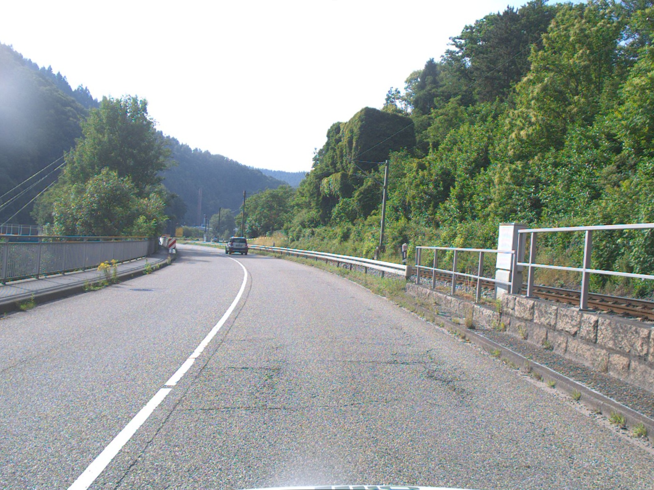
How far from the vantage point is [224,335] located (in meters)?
10.9

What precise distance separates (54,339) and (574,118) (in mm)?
35690

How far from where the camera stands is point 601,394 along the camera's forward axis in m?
6.47

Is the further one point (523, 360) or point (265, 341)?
point (265, 341)

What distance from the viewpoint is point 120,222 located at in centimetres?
4724

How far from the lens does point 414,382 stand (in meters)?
7.32

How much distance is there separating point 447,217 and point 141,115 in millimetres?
38281

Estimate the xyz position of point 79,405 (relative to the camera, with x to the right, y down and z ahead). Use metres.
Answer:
(-2.30, 1.42, 6.15)

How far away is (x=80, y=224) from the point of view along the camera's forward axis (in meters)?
43.9

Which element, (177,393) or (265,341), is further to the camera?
(265,341)

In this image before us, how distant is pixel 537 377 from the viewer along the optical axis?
7716mm

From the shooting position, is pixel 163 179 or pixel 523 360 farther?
pixel 163 179

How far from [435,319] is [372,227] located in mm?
50033

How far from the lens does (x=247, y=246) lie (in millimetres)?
62563

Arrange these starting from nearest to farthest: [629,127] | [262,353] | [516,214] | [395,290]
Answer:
1. [262,353]
2. [395,290]
3. [629,127]
4. [516,214]

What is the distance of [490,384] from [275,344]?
143 inches

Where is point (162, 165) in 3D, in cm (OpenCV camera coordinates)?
(-1662, -768, 6684)

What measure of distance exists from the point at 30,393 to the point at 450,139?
158ft

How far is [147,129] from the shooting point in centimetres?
6849

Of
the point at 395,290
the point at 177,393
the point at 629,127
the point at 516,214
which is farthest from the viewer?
the point at 516,214

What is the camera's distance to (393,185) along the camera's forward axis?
57.5 meters

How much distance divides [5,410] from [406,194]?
175ft

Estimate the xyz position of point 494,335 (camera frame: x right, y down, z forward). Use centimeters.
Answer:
(266, 137, 1046)
